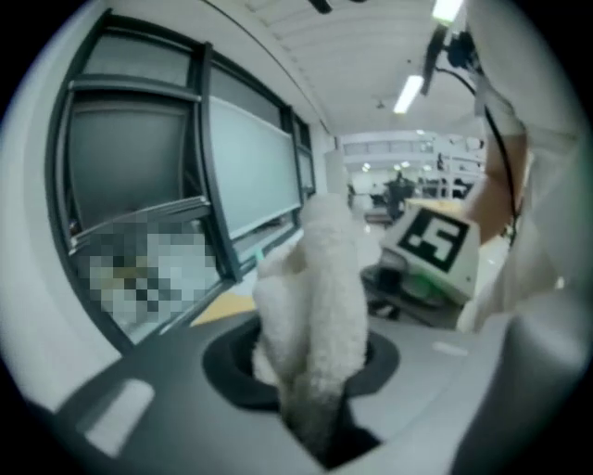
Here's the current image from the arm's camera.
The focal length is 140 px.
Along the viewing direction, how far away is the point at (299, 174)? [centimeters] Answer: Approximately 198.2 cm.
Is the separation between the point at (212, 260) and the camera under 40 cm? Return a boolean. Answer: False
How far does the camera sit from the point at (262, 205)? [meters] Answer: Estimated at 1.384 m.
